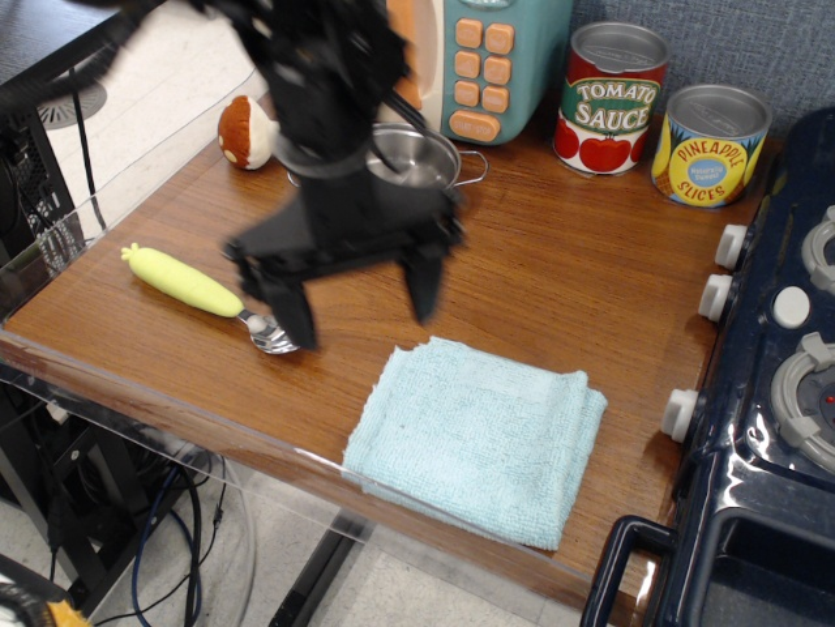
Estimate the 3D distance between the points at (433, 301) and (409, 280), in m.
0.022
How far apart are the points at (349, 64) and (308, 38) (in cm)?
3.3
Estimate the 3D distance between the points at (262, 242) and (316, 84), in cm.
8.5
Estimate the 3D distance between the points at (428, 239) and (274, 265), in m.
0.066
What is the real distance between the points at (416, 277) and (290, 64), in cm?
11.4
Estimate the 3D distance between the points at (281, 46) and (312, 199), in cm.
5.7
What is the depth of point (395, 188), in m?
0.340
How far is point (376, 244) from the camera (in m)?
0.345
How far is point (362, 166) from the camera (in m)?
0.289
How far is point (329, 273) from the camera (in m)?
0.346
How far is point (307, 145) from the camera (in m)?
0.287
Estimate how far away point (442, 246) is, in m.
0.339
